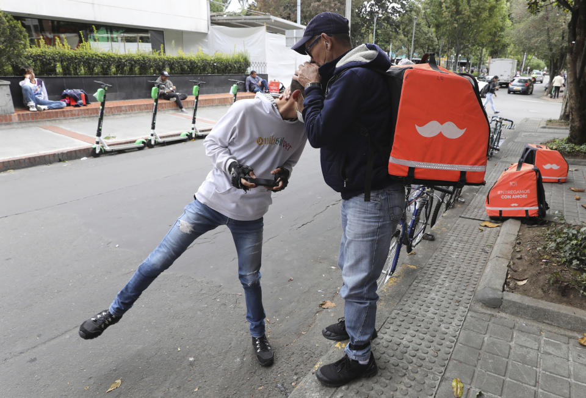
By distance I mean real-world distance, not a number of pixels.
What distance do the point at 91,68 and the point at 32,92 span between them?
124 inches

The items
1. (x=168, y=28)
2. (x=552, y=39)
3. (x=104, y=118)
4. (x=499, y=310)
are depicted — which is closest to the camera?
(x=499, y=310)

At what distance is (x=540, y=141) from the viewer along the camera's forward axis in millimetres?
11742

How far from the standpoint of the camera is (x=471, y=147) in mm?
2145

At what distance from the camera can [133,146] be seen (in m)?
9.84

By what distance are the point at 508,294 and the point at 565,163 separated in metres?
5.05

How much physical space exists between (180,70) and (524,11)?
1157 inches

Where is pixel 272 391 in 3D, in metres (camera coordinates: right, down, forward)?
(-0.13, 1.21, 2.62)

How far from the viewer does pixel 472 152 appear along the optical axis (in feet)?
7.05

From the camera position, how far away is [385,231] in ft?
7.57

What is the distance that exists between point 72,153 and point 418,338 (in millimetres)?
8703

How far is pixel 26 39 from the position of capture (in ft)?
39.7

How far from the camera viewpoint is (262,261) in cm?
437

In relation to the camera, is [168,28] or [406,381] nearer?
[406,381]

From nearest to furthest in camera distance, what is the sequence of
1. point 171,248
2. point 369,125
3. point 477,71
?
1. point 369,125
2. point 171,248
3. point 477,71

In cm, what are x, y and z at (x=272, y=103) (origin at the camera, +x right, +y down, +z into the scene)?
(-13, -59, 260)

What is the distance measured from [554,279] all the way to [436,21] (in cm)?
4617

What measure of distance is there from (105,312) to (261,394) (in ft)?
3.93

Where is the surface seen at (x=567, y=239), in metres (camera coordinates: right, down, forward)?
(2.48, 0.37, 3.77)

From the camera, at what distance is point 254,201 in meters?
2.63

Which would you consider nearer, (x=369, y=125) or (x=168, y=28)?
(x=369, y=125)

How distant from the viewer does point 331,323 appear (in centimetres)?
337

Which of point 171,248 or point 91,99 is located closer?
point 171,248
